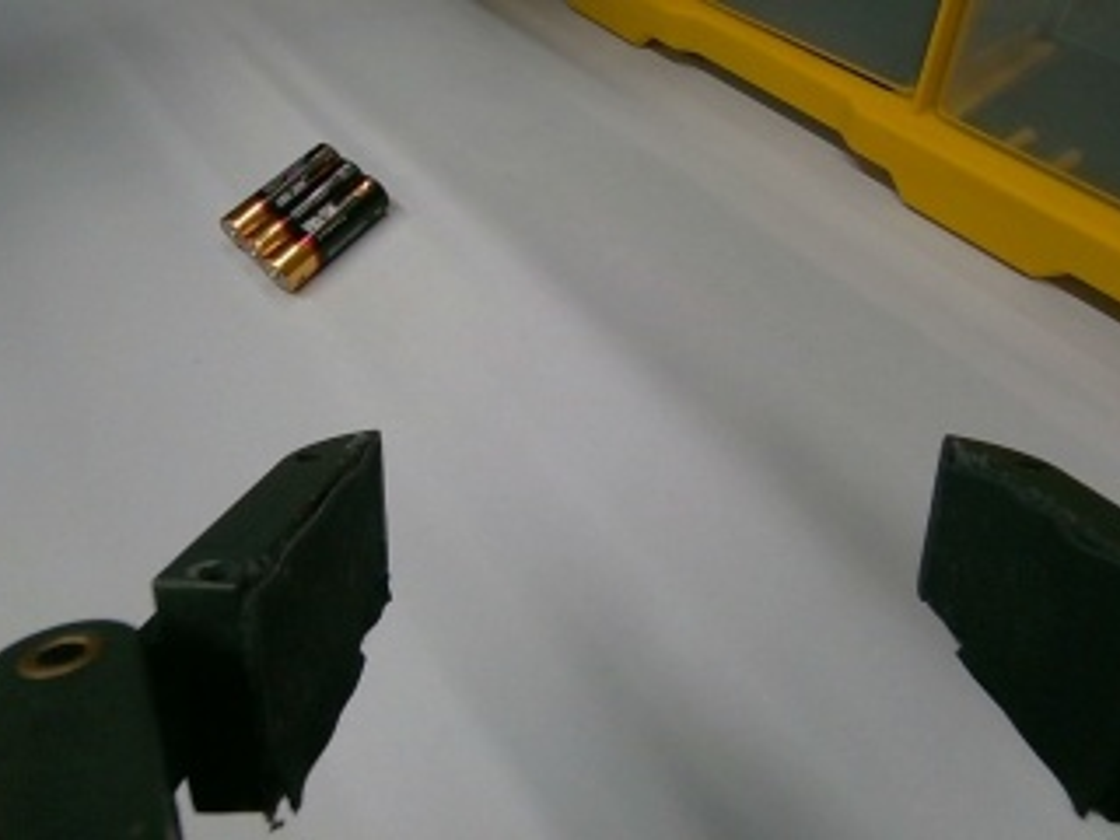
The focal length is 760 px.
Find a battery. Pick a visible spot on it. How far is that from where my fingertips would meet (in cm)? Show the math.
Where the fingertips would meet: at (640, 478), depth ≈ 11.2 cm
Battery: at (337, 222), depth ≈ 25.8 cm
Forward = object depth - fingertip depth = 25.8 - 11.2 = 14.6 cm
Right of the fingertips ≈ -9.1 cm
Down from the fingertips ≈ -7.7 cm
Total distance = sqrt(forward^2 + right^2 + down^2) = sqrt(14.6^2 + (-9.1)^2 + (-7.7)^2) = 18.8 cm
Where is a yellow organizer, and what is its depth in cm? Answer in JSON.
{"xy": [1097, 127], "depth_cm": 20.7}
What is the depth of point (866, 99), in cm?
25.0
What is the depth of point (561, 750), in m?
0.17
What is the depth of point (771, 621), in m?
0.18
